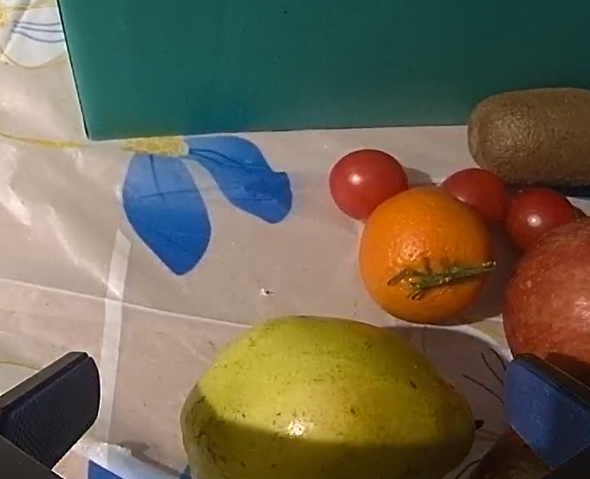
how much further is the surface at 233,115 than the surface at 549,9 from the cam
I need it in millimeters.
Approximately 35 mm.
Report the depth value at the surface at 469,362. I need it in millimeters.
Approximately 202 mm.
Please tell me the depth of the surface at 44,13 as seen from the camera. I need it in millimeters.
Approximately 252 mm.
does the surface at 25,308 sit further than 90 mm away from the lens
Yes.
